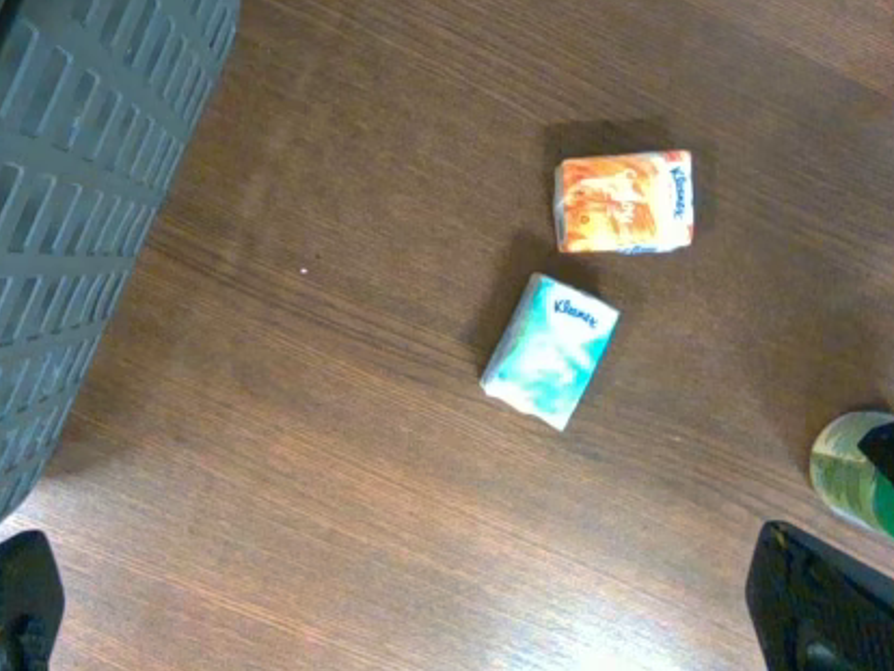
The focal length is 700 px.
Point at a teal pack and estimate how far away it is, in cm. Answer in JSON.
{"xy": [553, 341], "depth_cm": 39.2}
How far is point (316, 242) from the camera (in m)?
0.418
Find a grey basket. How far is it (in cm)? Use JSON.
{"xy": [16, 175], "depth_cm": 21.5}
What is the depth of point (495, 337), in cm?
42.3
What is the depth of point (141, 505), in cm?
42.0
